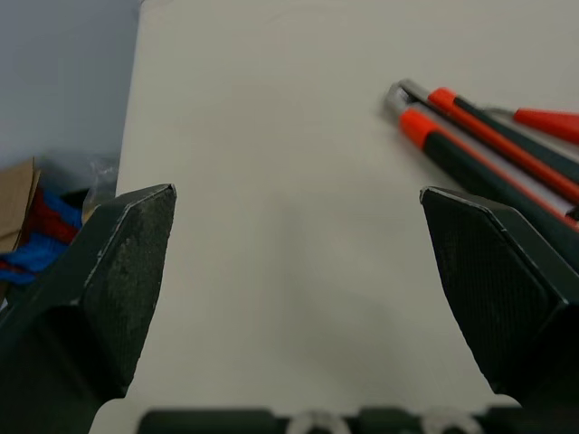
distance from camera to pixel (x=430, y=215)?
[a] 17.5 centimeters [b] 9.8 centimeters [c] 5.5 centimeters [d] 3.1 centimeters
[b] 9.8 centimeters
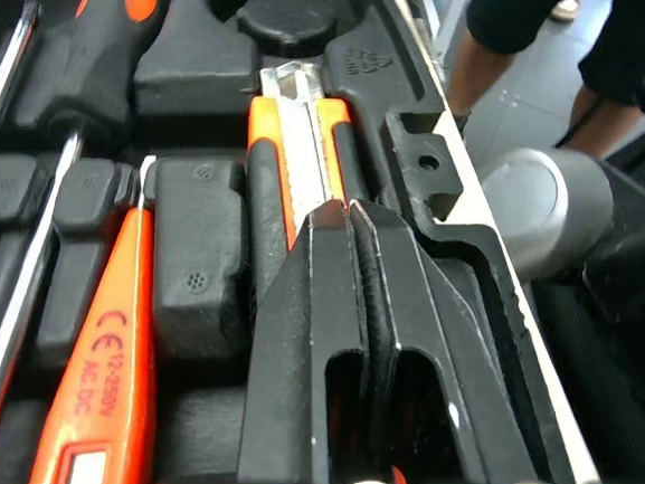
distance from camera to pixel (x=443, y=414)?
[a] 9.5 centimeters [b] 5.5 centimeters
[b] 5.5 centimeters
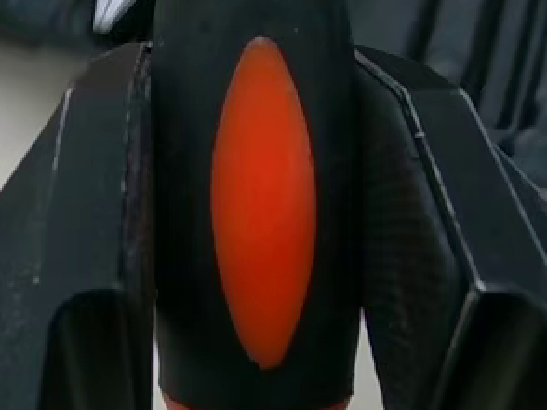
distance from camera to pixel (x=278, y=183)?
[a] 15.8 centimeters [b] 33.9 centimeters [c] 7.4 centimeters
[c] 7.4 centimeters
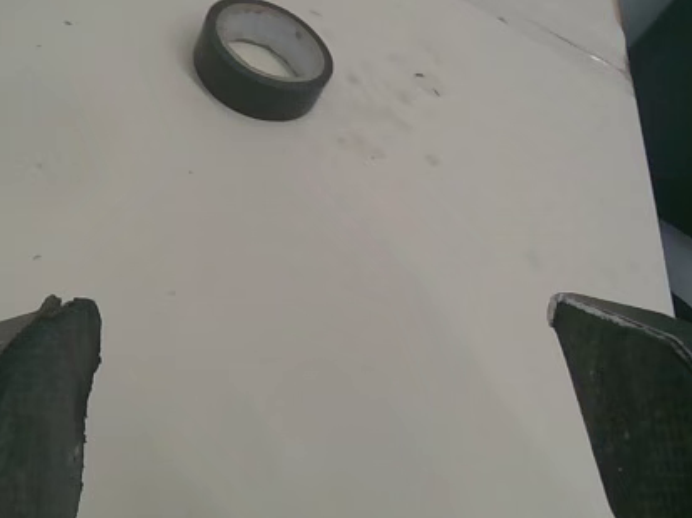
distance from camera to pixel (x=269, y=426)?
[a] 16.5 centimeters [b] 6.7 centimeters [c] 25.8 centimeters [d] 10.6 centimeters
[a] 16.5 centimeters
